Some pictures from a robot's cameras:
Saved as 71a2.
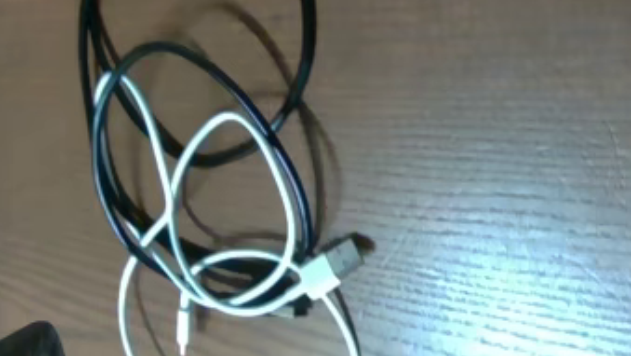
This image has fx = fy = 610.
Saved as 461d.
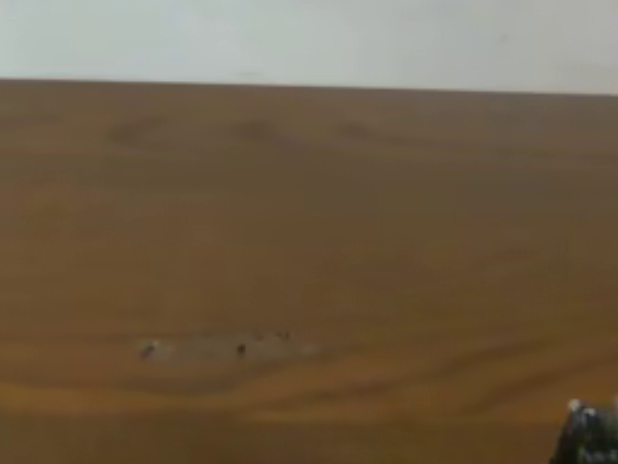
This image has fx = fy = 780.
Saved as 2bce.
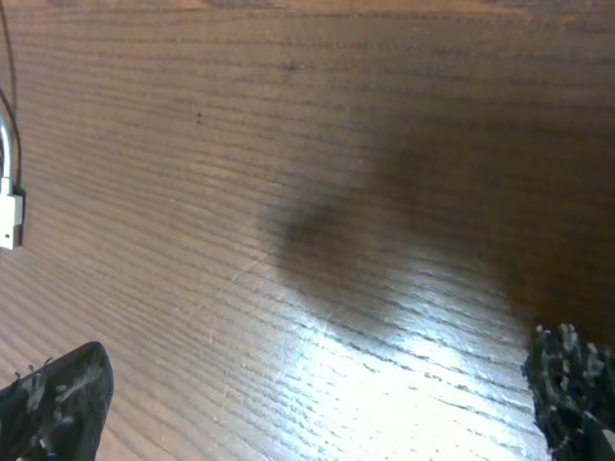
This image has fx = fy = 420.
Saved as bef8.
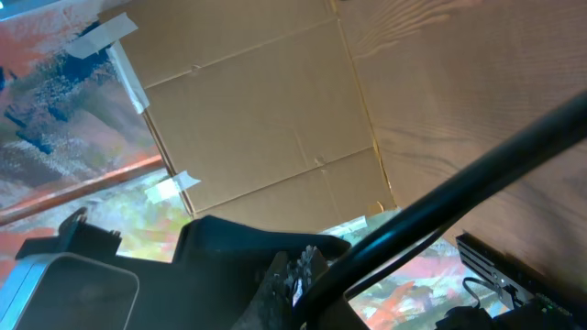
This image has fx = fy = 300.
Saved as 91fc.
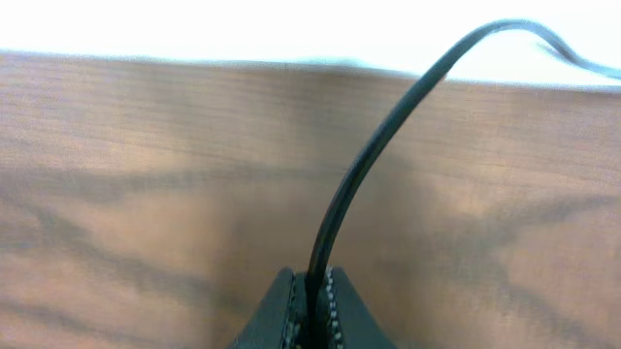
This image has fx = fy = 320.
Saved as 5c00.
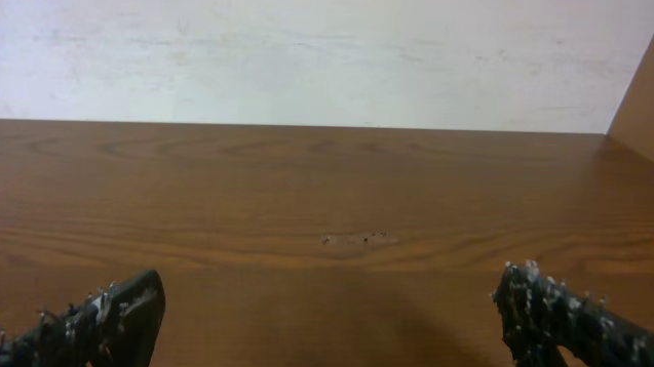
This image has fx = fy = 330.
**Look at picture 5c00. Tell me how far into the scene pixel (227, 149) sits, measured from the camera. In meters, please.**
about 0.522 metres

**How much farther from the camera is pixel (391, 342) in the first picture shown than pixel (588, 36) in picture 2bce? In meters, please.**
0.157 metres

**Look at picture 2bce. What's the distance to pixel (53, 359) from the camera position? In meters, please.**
about 0.197 metres

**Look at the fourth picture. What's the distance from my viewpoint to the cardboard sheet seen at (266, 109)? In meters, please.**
about 0.849 metres

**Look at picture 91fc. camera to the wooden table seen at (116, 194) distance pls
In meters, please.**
about 0.149 metres

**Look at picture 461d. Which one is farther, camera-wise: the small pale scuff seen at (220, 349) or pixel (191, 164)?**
pixel (191, 164)

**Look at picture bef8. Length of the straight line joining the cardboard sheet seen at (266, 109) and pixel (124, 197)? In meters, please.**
about 0.496 metres

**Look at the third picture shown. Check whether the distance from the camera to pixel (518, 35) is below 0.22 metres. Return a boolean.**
true

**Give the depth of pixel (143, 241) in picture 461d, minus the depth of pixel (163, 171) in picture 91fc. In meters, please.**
0.265 metres

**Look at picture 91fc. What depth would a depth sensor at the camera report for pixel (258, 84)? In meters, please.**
about 0.173 metres

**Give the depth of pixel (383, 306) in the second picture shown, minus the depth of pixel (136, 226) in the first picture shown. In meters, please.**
0.096 metres

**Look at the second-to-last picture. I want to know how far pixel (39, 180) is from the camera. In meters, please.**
about 0.152 metres

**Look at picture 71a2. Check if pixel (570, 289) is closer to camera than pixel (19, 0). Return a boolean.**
true

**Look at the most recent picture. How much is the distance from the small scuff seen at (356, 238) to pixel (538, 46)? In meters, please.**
about 0.468 metres

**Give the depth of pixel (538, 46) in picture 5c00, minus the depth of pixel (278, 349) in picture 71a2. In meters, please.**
0.269 metres

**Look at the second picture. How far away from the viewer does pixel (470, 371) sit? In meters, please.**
about 0.373 metres

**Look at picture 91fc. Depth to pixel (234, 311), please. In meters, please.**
about 0.127 metres

